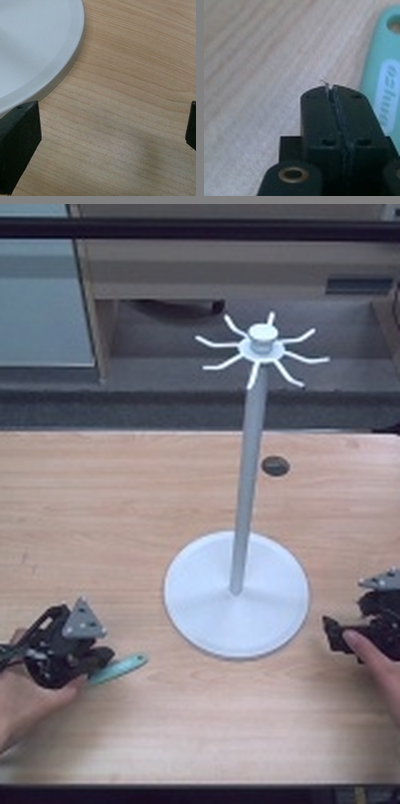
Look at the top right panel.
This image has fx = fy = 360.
How far off is the mint-green handle at pixel (390, 75) from whoever took this picture? Round it.
Answer: Around 5 in.
Is the point at (382, 25) further away from the camera than the point at (317, 171)?
Answer: Yes.
Guess how far the point at (289, 123) is from the lens. Round it.
Answer: Around 5 in.
